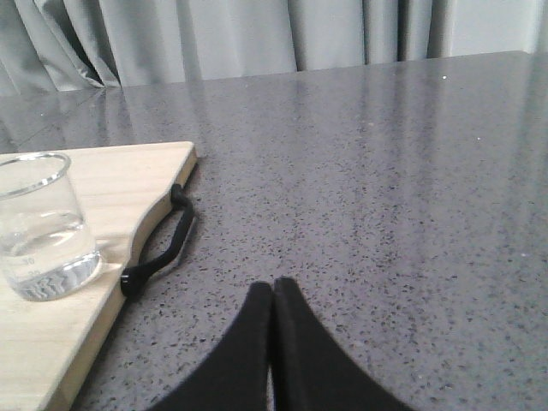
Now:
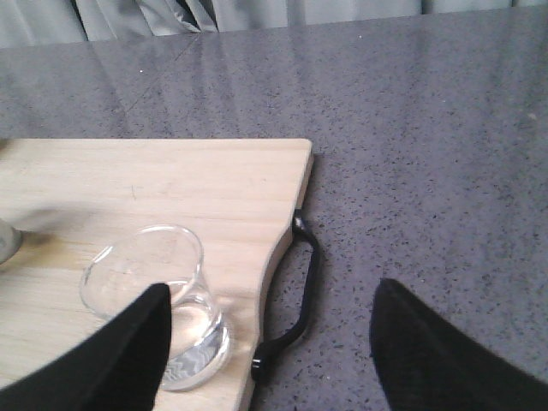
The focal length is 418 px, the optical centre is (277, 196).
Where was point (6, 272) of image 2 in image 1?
out of view
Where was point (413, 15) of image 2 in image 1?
[290, 72]
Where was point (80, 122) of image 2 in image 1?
out of view
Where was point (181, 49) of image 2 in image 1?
[84, 99]
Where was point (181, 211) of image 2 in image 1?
hidden
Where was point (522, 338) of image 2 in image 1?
[347, 245]
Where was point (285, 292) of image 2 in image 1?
[161, 243]
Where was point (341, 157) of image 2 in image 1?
[221, 157]
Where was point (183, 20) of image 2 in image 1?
[87, 76]
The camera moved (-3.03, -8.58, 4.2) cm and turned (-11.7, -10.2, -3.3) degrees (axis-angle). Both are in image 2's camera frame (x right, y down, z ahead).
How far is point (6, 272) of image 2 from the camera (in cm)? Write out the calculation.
Same point in image 1: out of view, so can't triangulate
Depth by eye ≈ 26.5 cm
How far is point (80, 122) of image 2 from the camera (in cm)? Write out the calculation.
Same point in image 1: out of view, so can't triangulate
Depth by eye ≈ 46.2 cm
